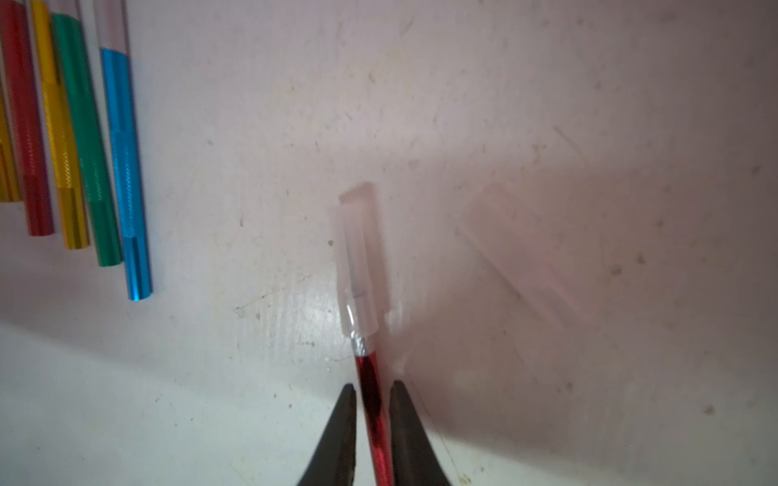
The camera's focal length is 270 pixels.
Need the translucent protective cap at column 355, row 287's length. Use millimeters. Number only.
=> 46
